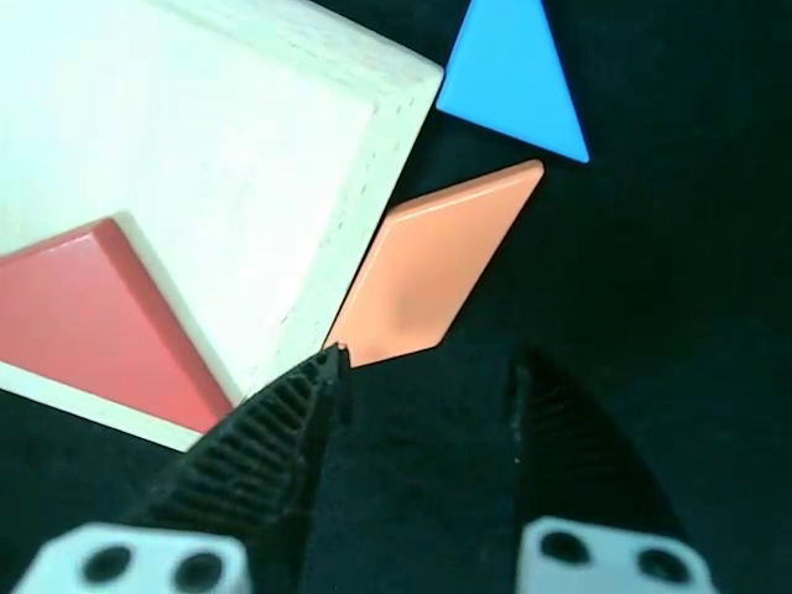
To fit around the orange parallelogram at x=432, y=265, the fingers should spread 2.6 cm.
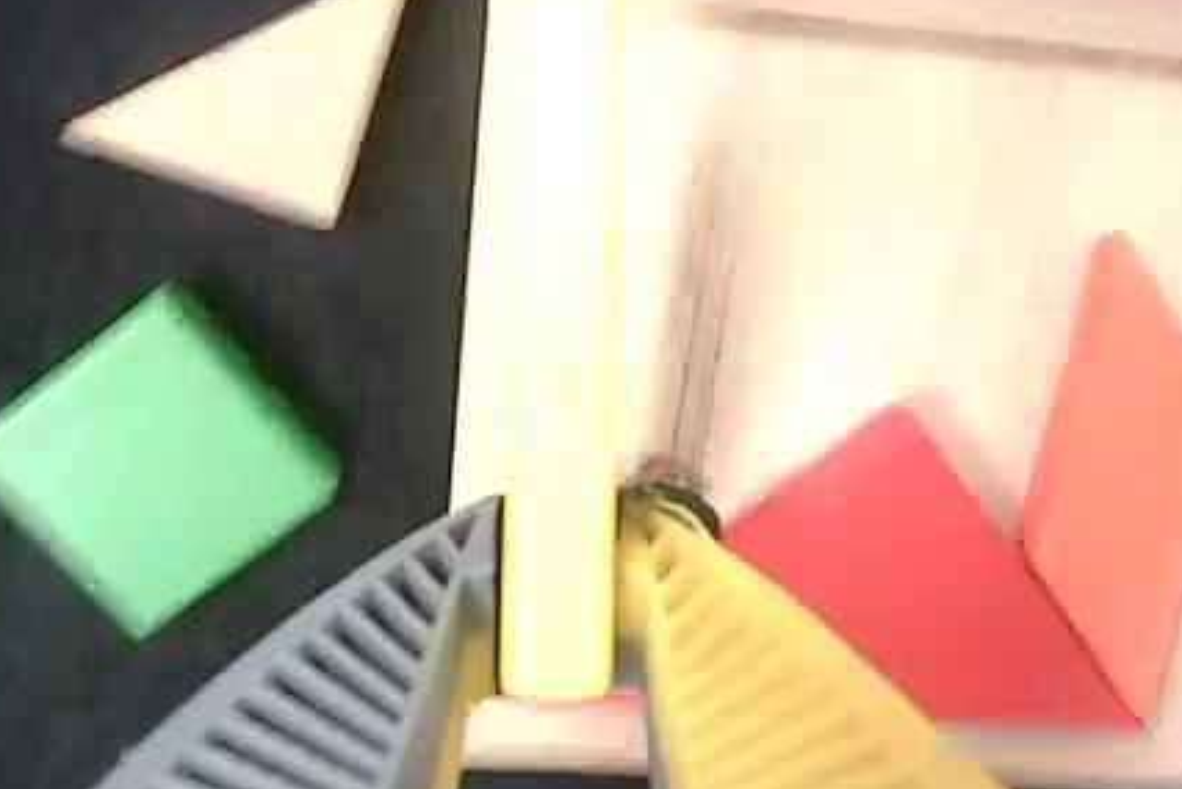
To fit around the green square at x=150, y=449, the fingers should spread 3.7 cm.
